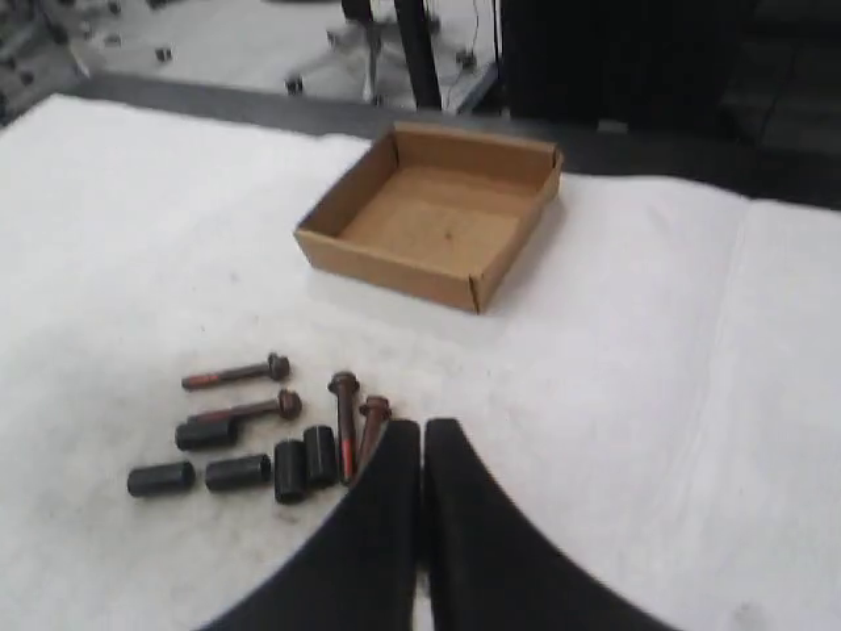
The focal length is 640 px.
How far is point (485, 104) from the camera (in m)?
1.991
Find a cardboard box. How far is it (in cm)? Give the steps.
Pixel: (430, 217)
Endpoints: (340, 179), (530, 233)
Span in pixels = √((530 − 340)² + (233 − 179)²) = 198 px
Physical span ≈ 16.2 cm
Depth = focal length × physical span ÷ span in pixels = 640 × 16.2 ÷ 198 = 52.4 cm
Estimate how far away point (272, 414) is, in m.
0.412
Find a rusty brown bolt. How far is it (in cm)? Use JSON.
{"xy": [287, 404], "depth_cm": 39.9}
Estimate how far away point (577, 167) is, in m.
0.539
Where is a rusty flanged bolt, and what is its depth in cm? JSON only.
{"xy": [375, 408], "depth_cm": 38.7}
